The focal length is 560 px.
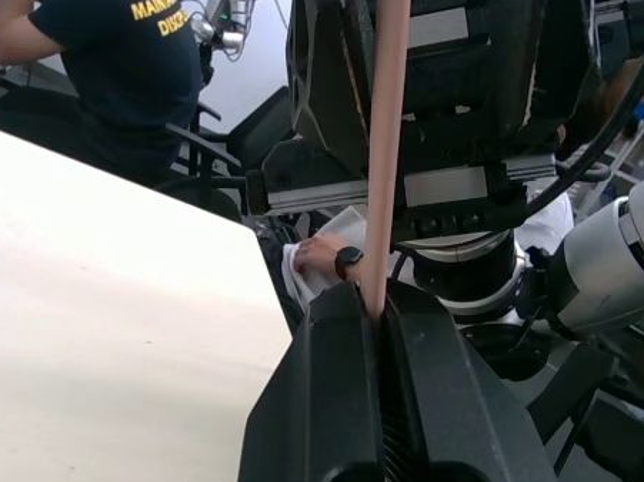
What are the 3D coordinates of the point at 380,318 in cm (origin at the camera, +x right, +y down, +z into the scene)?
(0.8, 1.1, 8.1)

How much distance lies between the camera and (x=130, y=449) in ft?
0.915

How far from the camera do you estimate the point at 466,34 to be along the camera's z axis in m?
0.140

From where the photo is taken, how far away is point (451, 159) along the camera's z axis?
0.149 metres

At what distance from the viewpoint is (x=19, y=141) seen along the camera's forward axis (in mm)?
568

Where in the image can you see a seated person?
(113, 36)

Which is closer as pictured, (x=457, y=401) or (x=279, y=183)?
(x=457, y=401)

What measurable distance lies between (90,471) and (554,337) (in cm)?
25.5

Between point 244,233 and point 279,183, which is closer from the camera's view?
point 279,183

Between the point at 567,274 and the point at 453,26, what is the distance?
20.5cm

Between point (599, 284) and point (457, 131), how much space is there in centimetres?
18.8

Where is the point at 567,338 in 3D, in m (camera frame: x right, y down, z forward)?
(0.142, 0.057, 0.322)

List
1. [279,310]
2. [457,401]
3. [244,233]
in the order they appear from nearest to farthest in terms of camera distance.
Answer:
1. [457,401]
2. [279,310]
3. [244,233]

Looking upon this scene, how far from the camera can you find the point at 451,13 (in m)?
0.145

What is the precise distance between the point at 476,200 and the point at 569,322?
0.635ft

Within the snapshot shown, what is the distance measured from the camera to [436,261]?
274 millimetres

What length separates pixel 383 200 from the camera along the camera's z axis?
73 mm

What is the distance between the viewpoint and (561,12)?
0.091 metres
